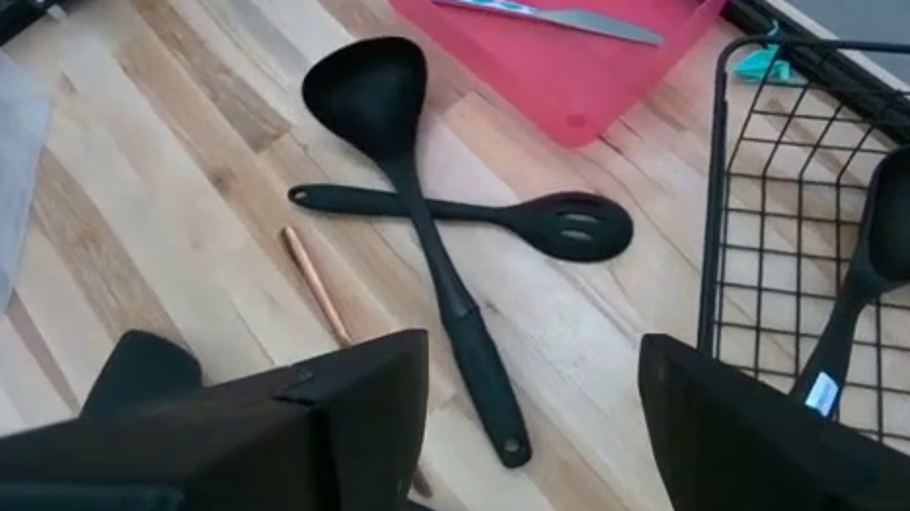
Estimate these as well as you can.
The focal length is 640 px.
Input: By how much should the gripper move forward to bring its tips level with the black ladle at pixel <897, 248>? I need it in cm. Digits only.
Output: 28.1
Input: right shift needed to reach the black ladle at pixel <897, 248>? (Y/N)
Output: Y.
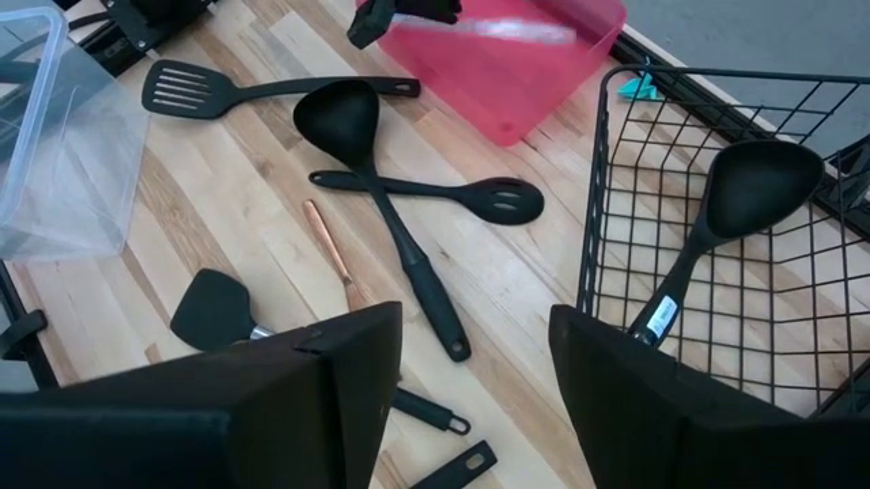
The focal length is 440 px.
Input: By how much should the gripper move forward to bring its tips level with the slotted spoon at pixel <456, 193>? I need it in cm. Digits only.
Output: 36.8
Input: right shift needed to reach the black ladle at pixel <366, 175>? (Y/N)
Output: N.
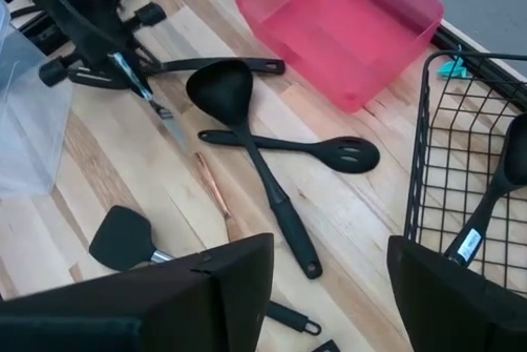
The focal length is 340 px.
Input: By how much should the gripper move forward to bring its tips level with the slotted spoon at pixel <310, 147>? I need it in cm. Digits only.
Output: 36.9
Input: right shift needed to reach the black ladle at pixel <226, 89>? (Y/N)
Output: N.
